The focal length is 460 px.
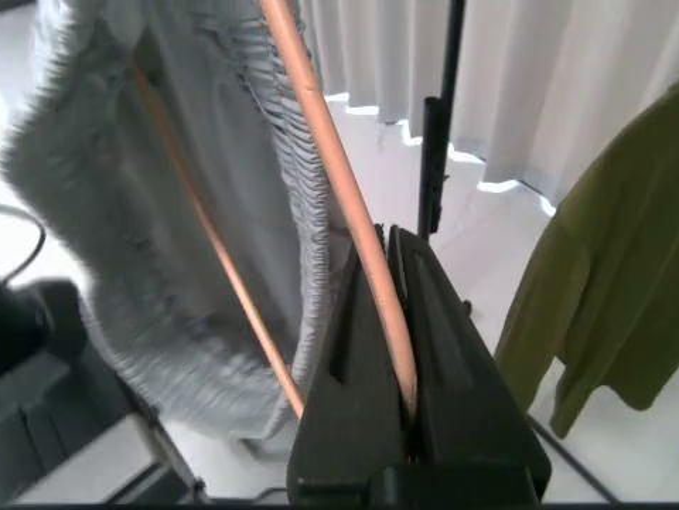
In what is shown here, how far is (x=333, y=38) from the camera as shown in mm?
1882

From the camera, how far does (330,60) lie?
1.967 m

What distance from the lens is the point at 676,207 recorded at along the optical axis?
0.413 meters

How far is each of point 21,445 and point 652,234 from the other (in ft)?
2.015

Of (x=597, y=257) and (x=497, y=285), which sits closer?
(x=597, y=257)

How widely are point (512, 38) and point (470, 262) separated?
0.657 m

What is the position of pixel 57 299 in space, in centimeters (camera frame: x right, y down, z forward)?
(-30.0, 4.7, 49.5)

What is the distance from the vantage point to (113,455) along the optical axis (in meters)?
0.385

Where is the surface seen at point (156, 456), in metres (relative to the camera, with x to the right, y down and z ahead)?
(-0.153, 0.168, 0.386)

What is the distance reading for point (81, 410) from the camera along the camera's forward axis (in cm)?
42.1

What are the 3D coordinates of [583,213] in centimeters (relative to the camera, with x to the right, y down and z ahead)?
(20.7, -3.5, 38.8)

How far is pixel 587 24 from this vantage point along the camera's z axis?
116.3 cm

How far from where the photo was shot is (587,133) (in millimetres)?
1319

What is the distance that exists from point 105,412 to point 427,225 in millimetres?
648

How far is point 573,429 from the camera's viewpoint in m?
1.090

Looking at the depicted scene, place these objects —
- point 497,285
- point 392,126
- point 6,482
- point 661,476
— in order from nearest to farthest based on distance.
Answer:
point 6,482
point 661,476
point 497,285
point 392,126

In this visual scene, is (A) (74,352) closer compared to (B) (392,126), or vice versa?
(A) (74,352)

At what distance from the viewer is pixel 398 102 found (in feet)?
6.116

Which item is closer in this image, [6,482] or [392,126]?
[6,482]

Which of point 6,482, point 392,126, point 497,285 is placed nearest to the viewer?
point 6,482

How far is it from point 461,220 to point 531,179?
29.3 centimetres

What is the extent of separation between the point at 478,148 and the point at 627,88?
0.596 m

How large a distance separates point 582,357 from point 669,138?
0.332 meters
